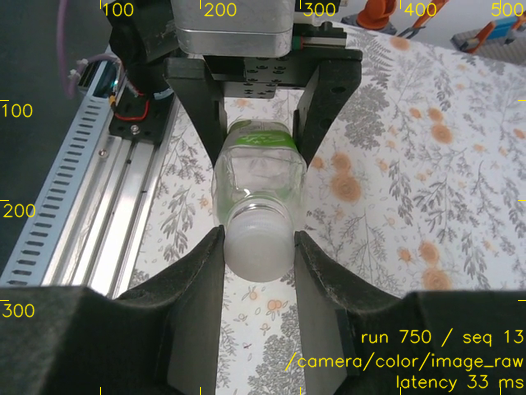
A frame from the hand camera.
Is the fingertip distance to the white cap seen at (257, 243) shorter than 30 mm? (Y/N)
Y.
